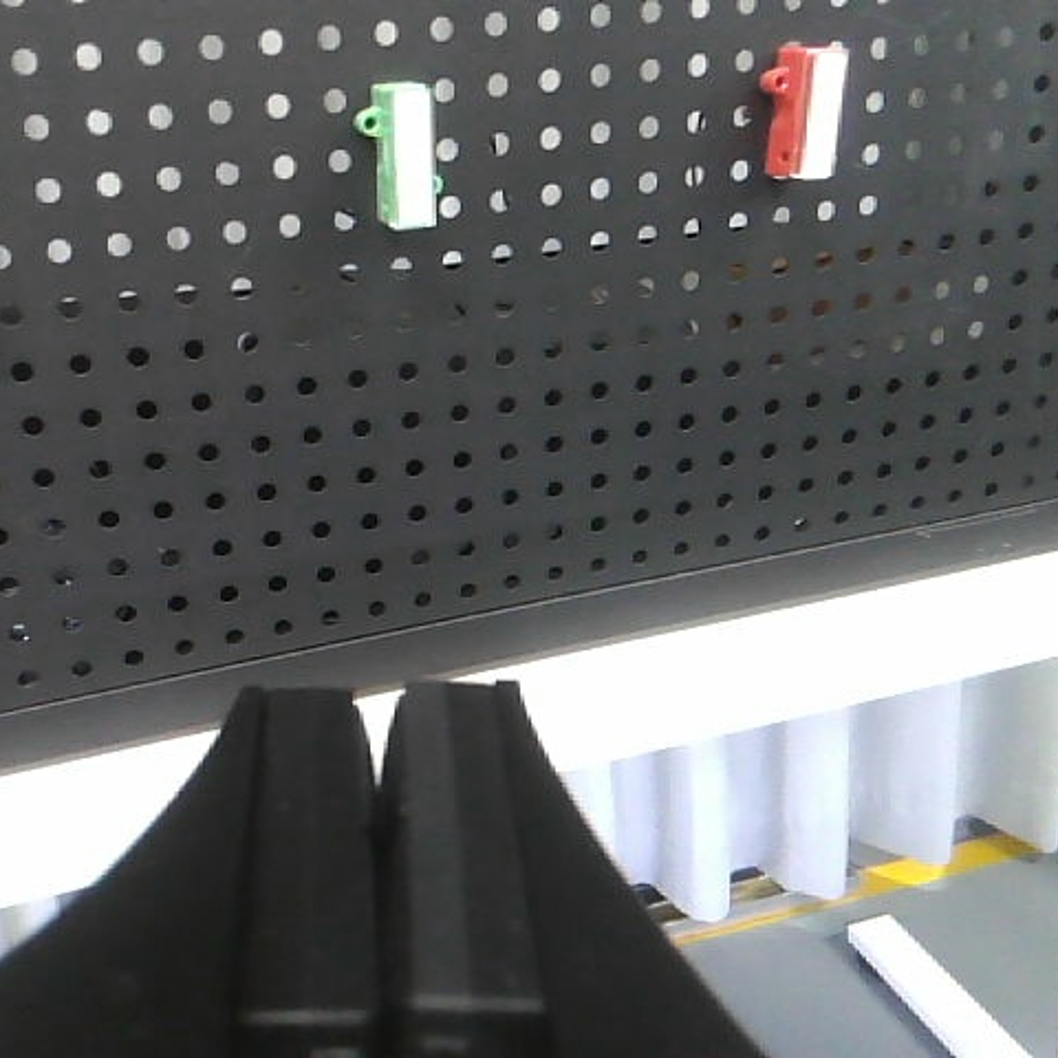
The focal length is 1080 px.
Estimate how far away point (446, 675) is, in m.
0.371
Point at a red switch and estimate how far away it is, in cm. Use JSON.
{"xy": [805, 87], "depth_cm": 31.5}
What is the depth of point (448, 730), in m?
0.100
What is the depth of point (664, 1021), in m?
0.066
